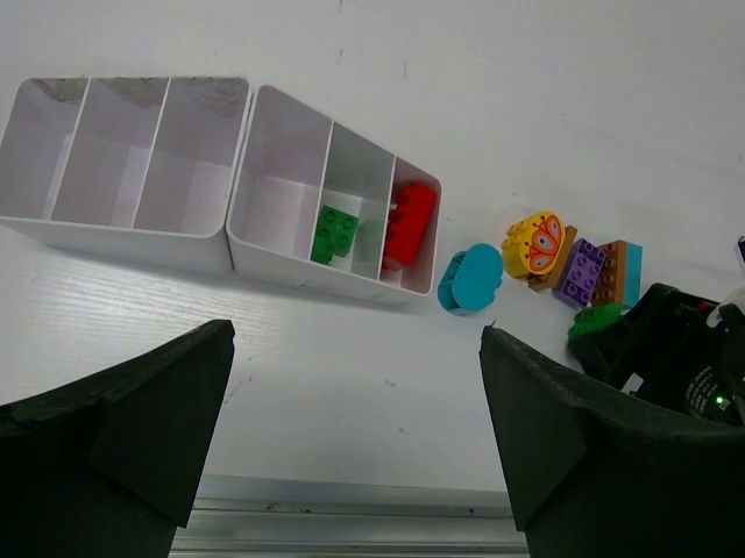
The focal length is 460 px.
The breadth of the teal rounded lego at (472, 279) is about 4.7 centimeters.
The breadth of the purple lego at (580, 273) is about 3.4 centimeters.
Taking depth into account, the divided white tray at (118, 167) and the green square lego at (334, 231) are 16.8 centimeters apart.
Out of the green square lego at (334, 231) and the purple lego at (580, 273), closest to the camera is the green square lego.
From the camera's viewpoint, the farther of the divided white tray at (118, 167) and the teal rounded lego at (472, 279) is the teal rounded lego.
Physically, the teal rounded lego at (472, 279) is about 6.7 centimeters in length.
